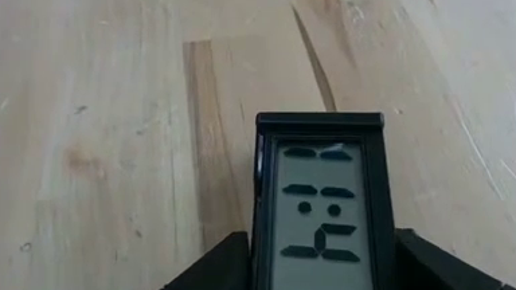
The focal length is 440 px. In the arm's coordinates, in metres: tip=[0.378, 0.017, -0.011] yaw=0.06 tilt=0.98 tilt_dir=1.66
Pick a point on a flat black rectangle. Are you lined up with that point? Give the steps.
Flat black rectangle: pixel (323, 231)
Spot straight below the gripper: (329, 257)
Offset right in the image ≈ -0.002 m
Offset up in the image ≈ 0.002 m
Image right, in the arm's axes = (cos(yaw), sin(yaw)) = (cos(0.06), sin(0.06)) = (0.998, 0.060)
Image up, in the arm's axes = (-sin(yaw), cos(yaw)) = (-0.060, 0.998)
Move = offset right × image right + offset up × image up = -0.002 × (0.998, 0.060) + 0.002 × (-0.060, 0.998) = (-0.002, 0.002) m
Target = tip + move = (0.378, 0.017) + (-0.002, 0.002) = (0.376, 0.019) m
Distance to move = √((-0.002)² + 0.002²) = 0.003 m
Lined up (within 0.02 m)? 0.003 < 0.02, so yes
